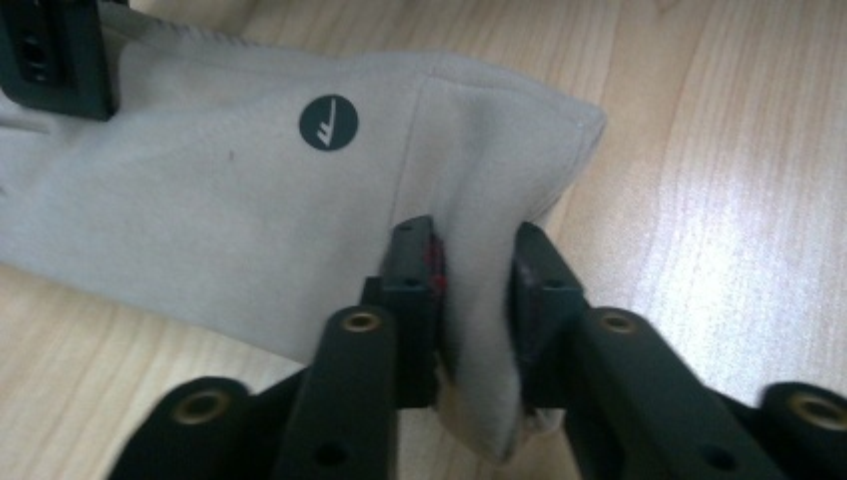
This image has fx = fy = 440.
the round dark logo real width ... 1.6 centimetres
